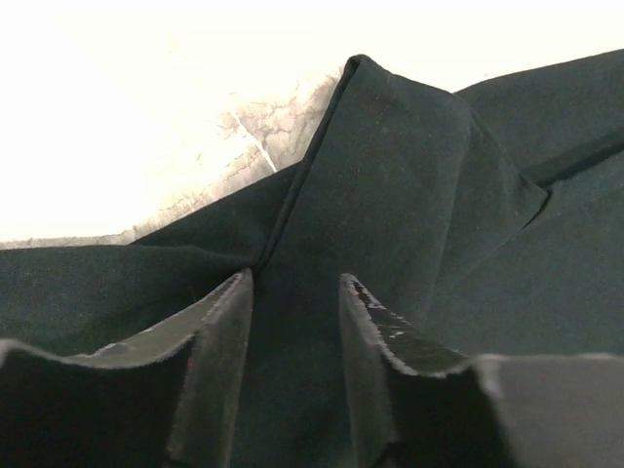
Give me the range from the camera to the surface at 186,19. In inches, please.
The camera is 6 in from the surface at 186,19.
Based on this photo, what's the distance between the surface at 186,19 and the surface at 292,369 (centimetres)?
approx 15 cm
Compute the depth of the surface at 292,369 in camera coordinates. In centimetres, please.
The camera is 16 cm from the surface at 292,369.
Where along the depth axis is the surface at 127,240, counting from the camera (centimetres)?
About 15 cm from the camera.
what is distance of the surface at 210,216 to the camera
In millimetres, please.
Its depth is about 147 mm.
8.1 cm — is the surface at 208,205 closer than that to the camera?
nope
